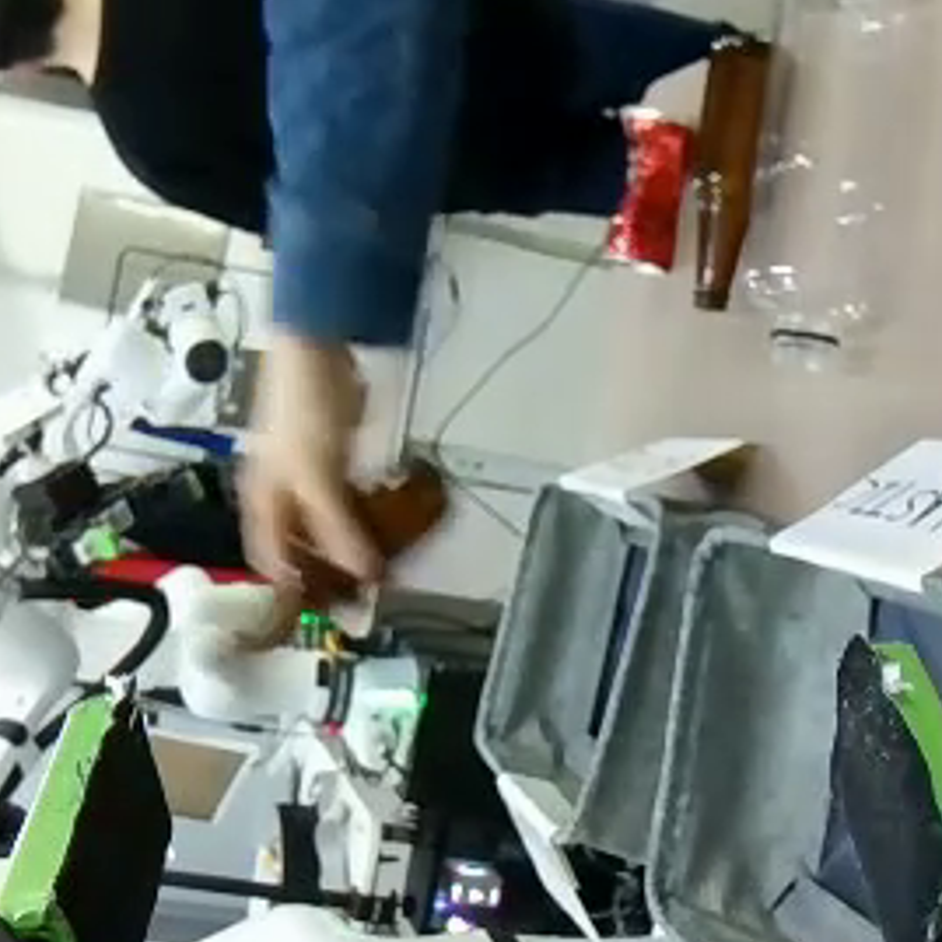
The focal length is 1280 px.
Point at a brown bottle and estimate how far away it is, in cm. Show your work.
Location: (726, 169)
Opposite edges: (707, 310), (741, 39)
Size in the image = sqrt((741 - 707)**2 + (310 - 39)**2) = 273 px
Actual size ~ 19.7 cm
Distance from the camera = focal length * actual size / size in the image = 1280 * 19.7 / 273 = 92.4 cm
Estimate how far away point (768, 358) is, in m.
0.834
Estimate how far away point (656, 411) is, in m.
1.007
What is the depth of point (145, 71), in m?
1.359
